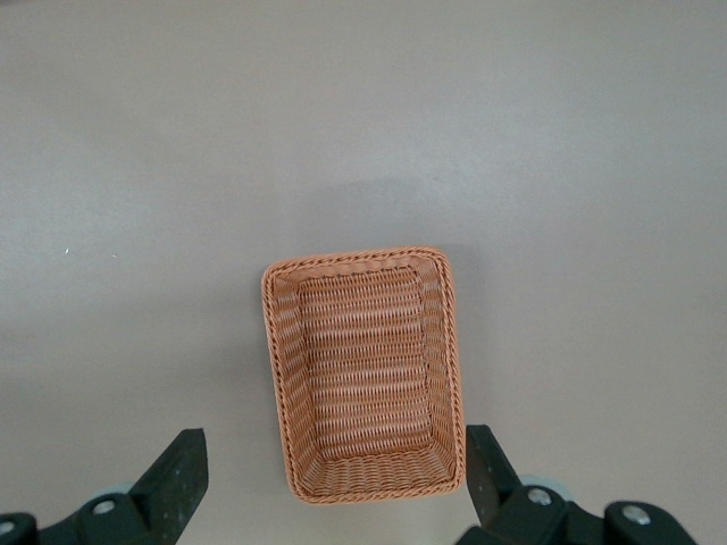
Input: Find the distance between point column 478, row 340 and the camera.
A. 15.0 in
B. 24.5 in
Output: B
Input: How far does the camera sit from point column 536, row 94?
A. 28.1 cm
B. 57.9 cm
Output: B
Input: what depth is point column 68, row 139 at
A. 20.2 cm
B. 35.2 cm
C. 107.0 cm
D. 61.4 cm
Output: D
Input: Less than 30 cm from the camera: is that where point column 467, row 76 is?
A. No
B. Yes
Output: A
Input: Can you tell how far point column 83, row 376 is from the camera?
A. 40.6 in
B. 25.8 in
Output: B
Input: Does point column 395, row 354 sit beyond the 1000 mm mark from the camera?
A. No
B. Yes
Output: A
